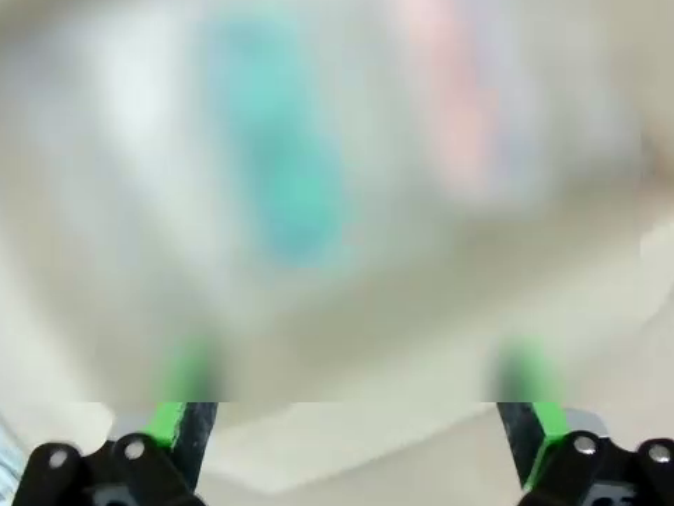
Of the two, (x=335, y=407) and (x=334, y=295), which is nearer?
(x=335, y=407)

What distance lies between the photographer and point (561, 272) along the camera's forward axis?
0.828ft

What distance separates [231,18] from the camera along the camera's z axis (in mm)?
270

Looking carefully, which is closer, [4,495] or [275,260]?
[275,260]

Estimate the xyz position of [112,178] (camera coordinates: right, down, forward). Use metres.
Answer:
(-0.141, -0.045, 0.294)

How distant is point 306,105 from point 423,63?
0.074 meters

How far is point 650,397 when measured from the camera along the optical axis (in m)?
0.416

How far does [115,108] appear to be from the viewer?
281mm

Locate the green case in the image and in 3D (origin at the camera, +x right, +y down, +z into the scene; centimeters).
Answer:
[265,145], at (-4.3, -6.4, 29.7)

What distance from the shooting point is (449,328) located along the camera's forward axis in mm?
257

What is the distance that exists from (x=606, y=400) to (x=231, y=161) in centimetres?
38.0

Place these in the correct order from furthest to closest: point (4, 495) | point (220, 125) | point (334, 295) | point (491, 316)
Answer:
point (4, 495), point (334, 295), point (220, 125), point (491, 316)

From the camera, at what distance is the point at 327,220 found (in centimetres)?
31.8

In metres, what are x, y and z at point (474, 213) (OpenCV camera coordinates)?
(0.090, -0.025, 0.324)

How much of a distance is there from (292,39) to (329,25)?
0.078 feet

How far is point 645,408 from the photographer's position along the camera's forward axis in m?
0.420

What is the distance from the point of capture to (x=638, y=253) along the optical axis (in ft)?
0.825

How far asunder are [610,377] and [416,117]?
0.293m
